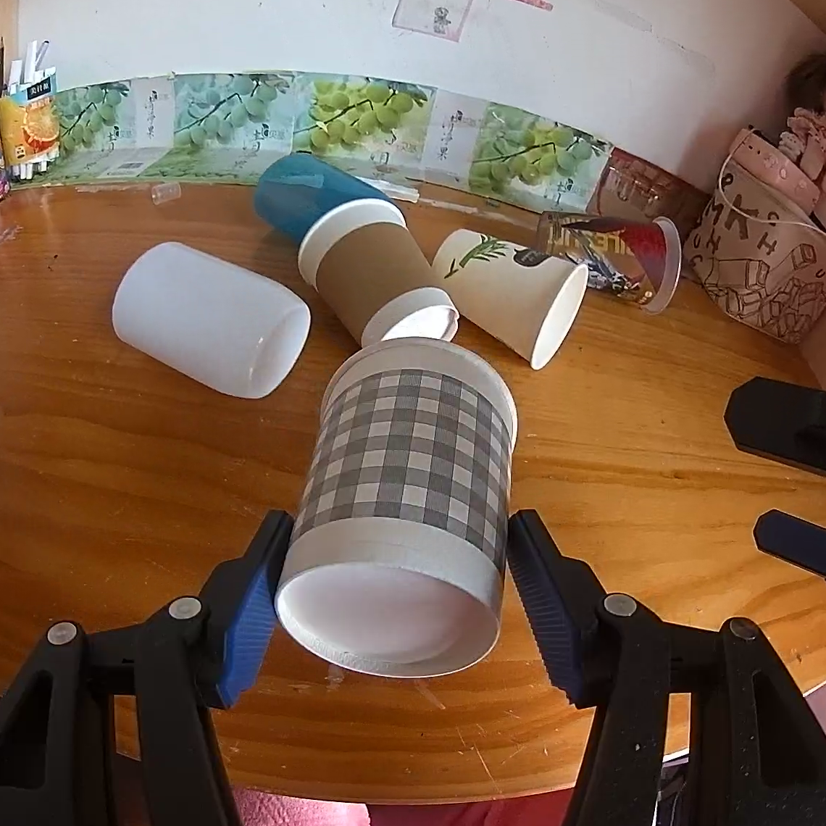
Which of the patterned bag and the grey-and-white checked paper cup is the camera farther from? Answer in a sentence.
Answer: It's the patterned bag.
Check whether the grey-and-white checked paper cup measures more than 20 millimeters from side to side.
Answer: yes
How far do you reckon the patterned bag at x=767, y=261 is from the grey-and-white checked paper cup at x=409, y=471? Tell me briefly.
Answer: Just about 513 millimeters.
